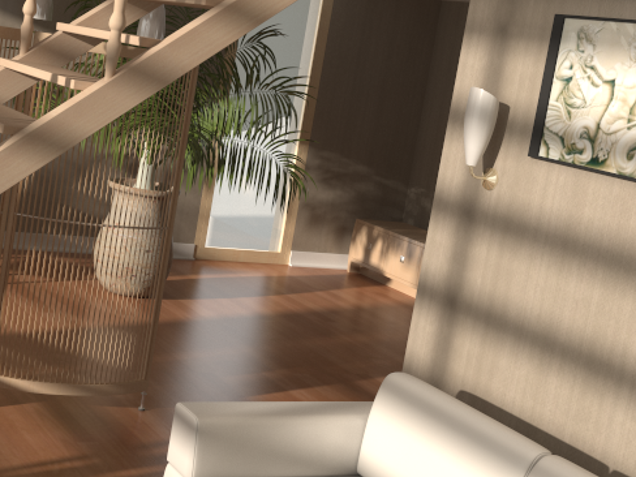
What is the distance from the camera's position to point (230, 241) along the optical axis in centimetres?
929

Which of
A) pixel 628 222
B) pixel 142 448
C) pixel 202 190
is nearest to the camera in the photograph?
pixel 628 222

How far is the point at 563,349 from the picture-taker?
384 centimetres

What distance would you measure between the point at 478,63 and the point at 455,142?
0.31m

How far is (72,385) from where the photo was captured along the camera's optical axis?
16.5 feet

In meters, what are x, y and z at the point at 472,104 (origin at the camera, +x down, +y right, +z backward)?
(-0.47, 0.53, -4.05)

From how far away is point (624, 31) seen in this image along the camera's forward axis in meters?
3.67

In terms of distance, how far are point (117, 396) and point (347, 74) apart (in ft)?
15.5

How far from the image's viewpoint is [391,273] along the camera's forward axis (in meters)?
9.27

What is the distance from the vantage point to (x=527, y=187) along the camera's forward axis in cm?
402

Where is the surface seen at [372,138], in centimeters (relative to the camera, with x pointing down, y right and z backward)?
(-84, 45, -977)

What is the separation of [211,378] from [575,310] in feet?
8.72

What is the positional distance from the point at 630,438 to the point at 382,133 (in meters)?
6.41

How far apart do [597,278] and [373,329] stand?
4162mm

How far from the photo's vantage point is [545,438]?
3.89 metres

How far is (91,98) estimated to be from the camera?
3631 mm

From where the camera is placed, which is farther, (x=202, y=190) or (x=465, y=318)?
(x=202, y=190)

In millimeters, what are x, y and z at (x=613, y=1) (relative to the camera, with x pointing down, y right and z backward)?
(-757, 940, -3736)

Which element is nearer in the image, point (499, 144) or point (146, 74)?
point (146, 74)

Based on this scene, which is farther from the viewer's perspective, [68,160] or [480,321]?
[68,160]

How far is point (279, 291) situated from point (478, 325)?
4.40 meters

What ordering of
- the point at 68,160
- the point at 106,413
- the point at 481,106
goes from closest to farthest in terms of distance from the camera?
the point at 481,106 < the point at 106,413 < the point at 68,160

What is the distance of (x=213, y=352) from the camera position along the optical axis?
6.52m
